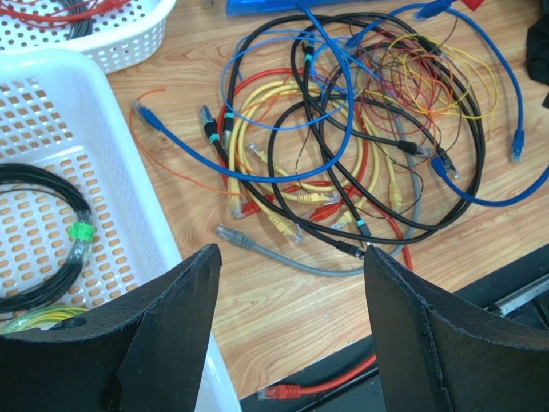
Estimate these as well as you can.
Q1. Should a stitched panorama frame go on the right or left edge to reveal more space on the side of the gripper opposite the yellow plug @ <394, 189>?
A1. left

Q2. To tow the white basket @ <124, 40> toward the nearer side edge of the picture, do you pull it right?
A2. no

